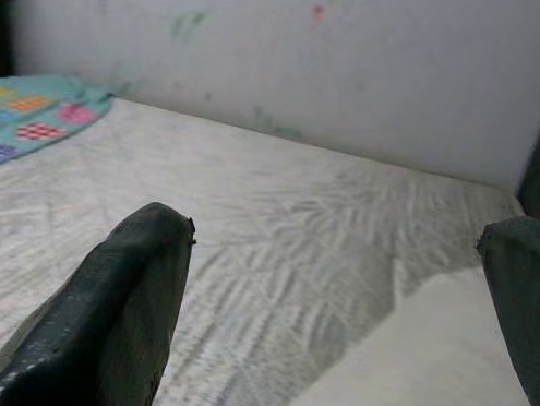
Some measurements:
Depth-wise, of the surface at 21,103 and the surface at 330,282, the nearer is the surface at 330,282.
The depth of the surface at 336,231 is 882mm.
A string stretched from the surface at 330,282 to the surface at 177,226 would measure 666mm.
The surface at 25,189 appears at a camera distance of 892mm.
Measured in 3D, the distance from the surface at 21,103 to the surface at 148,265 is 1428mm.
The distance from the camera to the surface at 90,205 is 862mm.
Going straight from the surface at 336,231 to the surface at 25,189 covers 612mm.
